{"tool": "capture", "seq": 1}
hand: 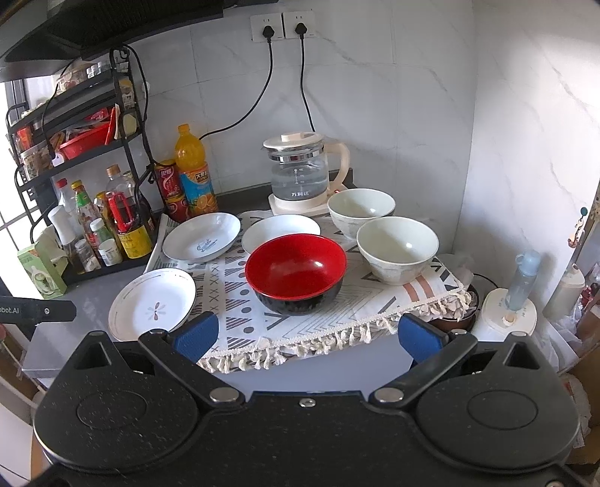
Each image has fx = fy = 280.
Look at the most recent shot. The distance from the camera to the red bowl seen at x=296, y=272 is 530 millimeters.
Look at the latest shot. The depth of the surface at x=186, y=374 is 62 millimeters.
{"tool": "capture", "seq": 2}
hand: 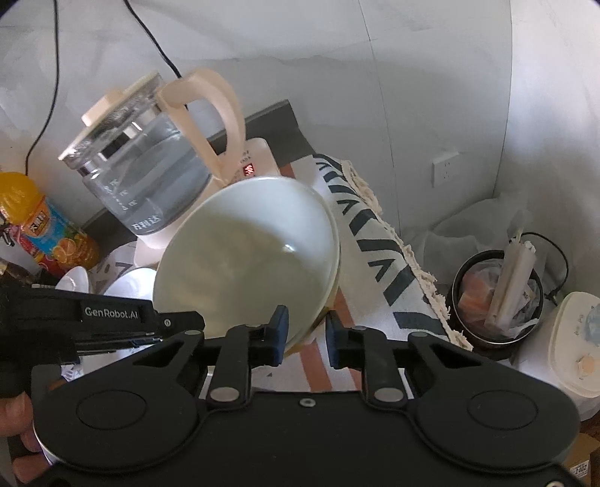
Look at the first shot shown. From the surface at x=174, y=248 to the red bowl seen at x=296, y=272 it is 343 millimeters.
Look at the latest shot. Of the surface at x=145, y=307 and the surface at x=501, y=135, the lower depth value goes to the surface at x=145, y=307.
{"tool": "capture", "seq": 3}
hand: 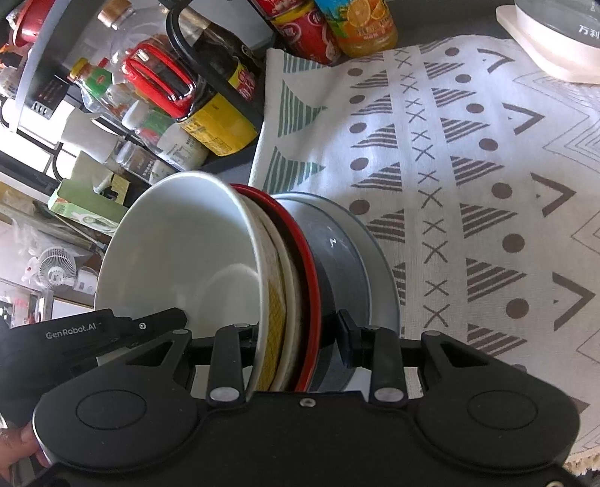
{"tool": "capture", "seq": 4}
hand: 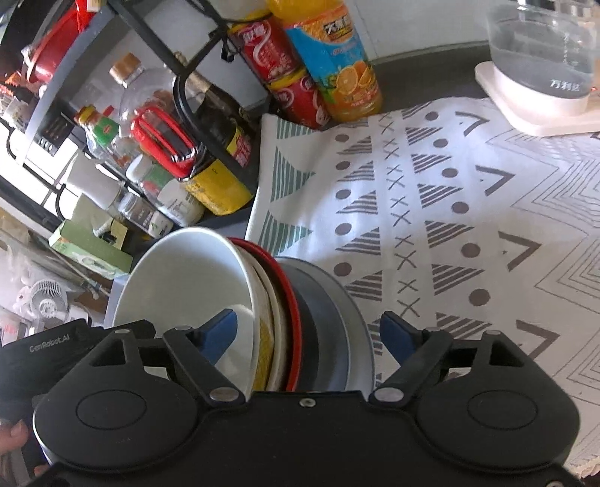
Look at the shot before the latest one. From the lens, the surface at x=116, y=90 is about 277 millimeters away.
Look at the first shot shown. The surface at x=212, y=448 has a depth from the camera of 39 millimeters.
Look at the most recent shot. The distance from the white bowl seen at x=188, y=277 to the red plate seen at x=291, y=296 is 98 millimeters.
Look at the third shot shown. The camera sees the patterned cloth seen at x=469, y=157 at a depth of 202 millimeters.
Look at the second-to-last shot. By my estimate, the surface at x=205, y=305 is 181 millimeters from the camera.
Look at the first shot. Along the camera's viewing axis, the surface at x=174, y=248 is 655 millimeters out.
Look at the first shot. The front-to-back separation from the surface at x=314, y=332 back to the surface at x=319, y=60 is 230 millimeters.
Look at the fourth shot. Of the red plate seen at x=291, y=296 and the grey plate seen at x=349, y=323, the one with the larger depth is the grey plate.
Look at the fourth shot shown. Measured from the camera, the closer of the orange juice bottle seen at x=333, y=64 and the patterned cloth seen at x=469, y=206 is the patterned cloth.
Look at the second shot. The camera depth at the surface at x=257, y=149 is 376 millimeters.
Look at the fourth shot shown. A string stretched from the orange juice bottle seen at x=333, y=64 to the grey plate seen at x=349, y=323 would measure 291 millimeters.
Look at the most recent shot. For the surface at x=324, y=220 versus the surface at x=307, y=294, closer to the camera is the surface at x=307, y=294.
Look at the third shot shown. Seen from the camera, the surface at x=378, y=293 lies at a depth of 147 millimeters.
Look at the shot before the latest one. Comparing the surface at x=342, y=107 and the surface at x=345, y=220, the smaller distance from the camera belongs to the surface at x=345, y=220.
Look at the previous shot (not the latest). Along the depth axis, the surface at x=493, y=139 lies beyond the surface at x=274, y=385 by 105 millimeters.
